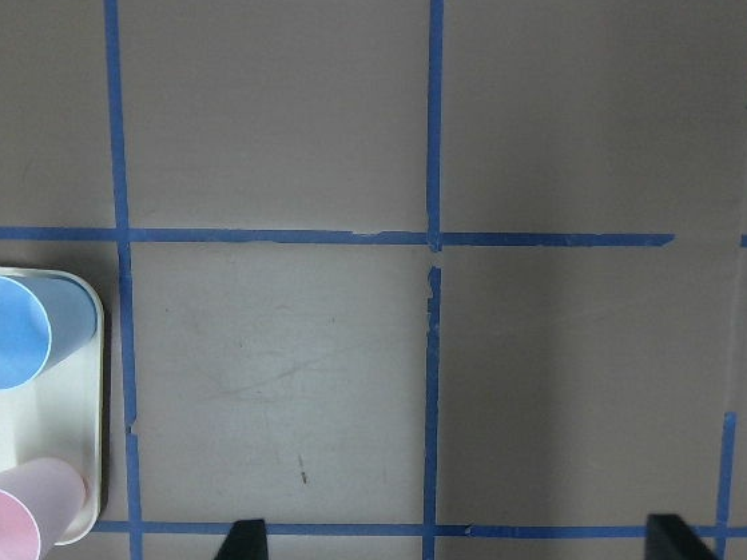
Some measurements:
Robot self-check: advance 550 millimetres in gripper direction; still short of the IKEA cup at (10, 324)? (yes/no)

No.

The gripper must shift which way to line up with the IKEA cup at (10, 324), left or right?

Left.

